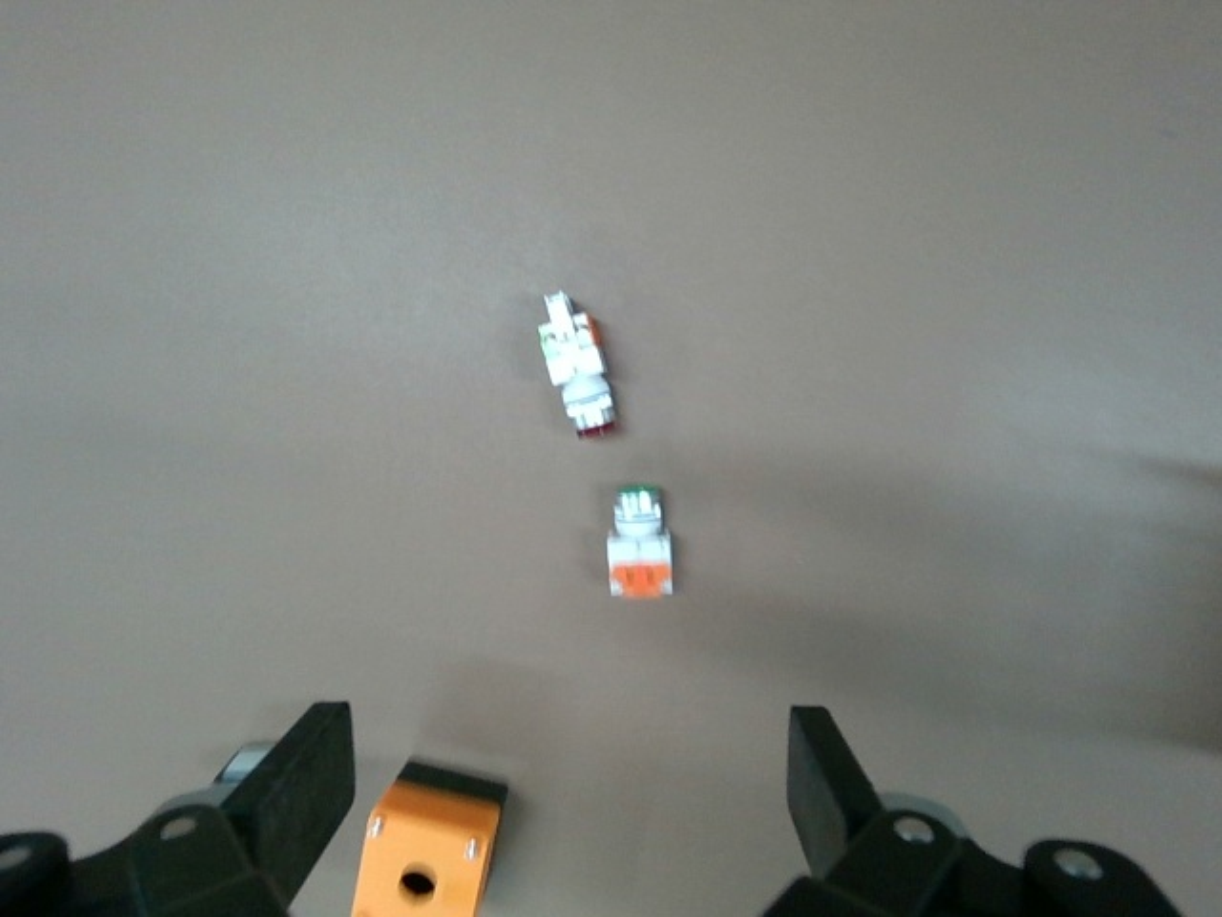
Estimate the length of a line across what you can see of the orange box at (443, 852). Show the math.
Physical span ≈ 7.4 cm
Edges: (364, 833), (489, 863)
Span in pixels = sqrt((489 - 364)^2 + (863 - 833)^2) = 129 px
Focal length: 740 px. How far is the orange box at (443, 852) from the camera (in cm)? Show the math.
Distance from the camera = focal length * physical span / span in pixels = 740 * 7.4 / 129 = 42.4 cm
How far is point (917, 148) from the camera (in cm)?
42.7
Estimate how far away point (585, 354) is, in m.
0.419
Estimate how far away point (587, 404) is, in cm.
42.5
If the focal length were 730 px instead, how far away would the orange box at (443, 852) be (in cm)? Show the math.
Distance from the camera = focal length * physical span / span in pixels = 730 * 7.4 / 129 = 41.9 cm
